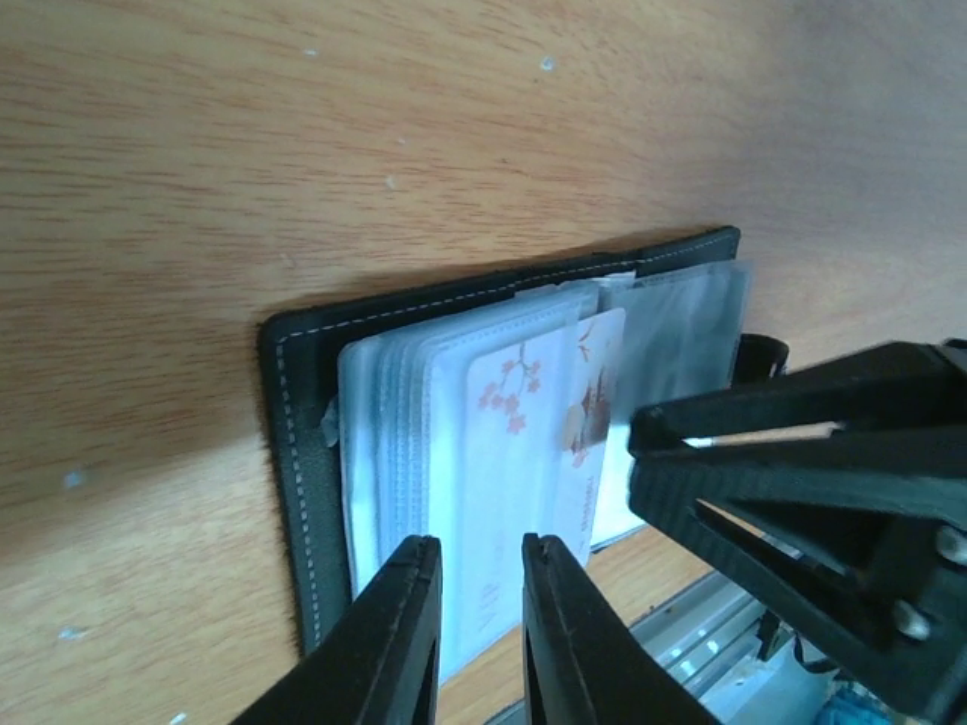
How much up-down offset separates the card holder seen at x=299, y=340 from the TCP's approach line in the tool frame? 3.0 cm up.
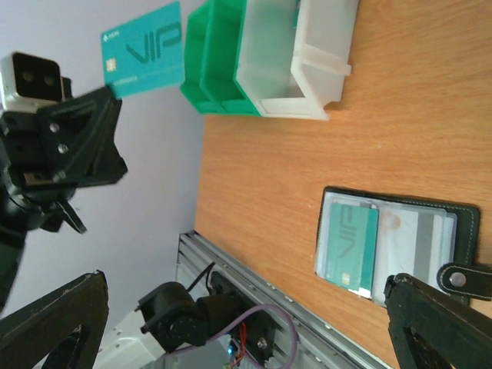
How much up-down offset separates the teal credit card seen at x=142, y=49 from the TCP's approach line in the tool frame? 6.4 cm up.
